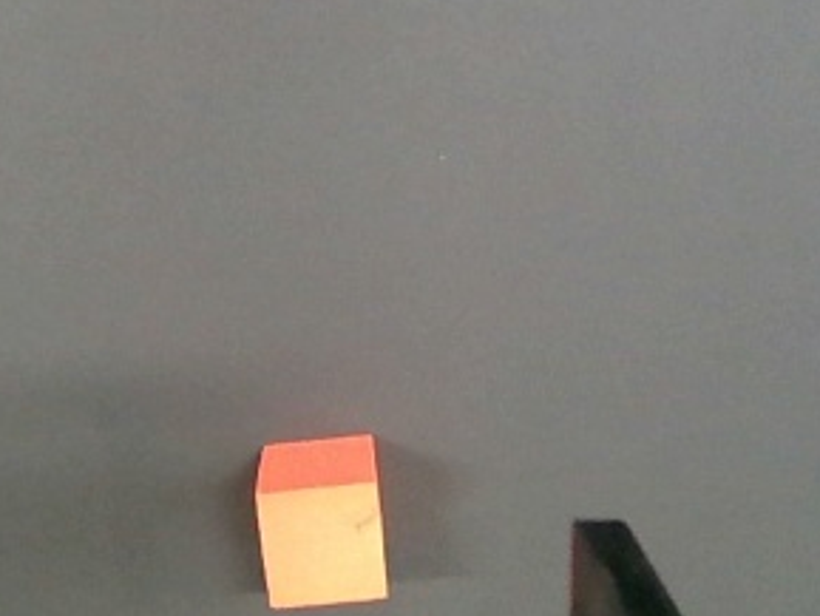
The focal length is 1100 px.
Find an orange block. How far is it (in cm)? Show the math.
Pixel: (313, 486)
Edge pixels: (312, 442), (328, 603)
Size in the image = sqrt((328 - 312)**2 + (603 - 442)**2) = 162 px
Real size ~ 8.0 cm
Distance from the camera = focal length * real size / size in the image = 1100 * 8.0 / 162 = 54.3 cm
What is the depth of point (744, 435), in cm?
58.7
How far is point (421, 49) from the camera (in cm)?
56.2
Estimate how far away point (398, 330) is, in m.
0.584
